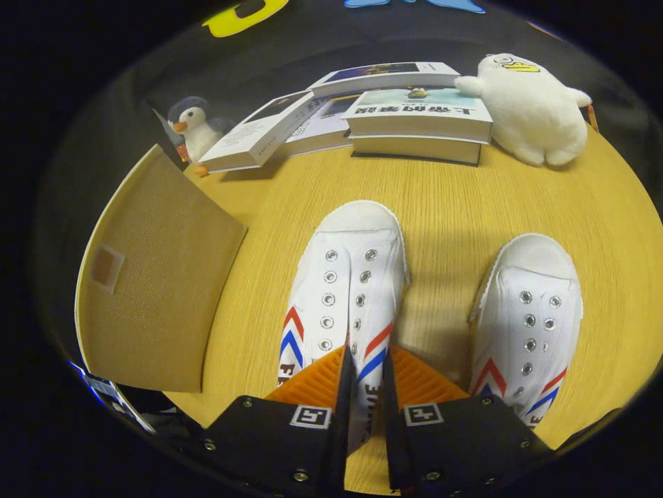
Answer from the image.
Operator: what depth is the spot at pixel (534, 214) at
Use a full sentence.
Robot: The spot at pixel (534, 214) has a depth from the camera of 163mm.
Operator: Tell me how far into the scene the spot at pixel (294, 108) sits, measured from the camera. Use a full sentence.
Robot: From the viewpoint of this photo, the spot at pixel (294, 108) is 326mm away.
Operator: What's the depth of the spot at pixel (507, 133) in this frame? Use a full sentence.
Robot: The estimated depth of the spot at pixel (507, 133) from the camera is 178mm.
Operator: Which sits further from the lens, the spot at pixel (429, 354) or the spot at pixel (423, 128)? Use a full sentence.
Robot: Ranking the spot at pixel (423, 128) and the spot at pixel (429, 354) by depth, the farther comes out as the spot at pixel (423, 128).
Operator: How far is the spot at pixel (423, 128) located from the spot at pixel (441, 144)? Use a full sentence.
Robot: As the crow flies, the spot at pixel (423, 128) to the spot at pixel (441, 144) is 30mm.
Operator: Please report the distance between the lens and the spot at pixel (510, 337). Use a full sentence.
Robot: The image puts the spot at pixel (510, 337) at a depth of 90mm.
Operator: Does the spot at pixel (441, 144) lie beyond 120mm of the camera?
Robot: Yes.
